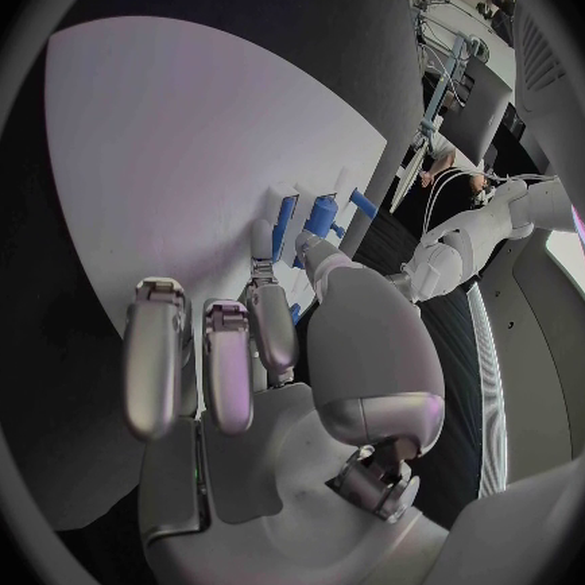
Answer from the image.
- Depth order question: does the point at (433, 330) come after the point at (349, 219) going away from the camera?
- Yes.
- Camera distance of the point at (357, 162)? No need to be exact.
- I'd estimate 199 millimeters.
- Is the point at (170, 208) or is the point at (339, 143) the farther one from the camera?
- That's the point at (339, 143).
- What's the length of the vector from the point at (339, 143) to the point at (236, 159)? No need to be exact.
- I'd say 112 millimeters.
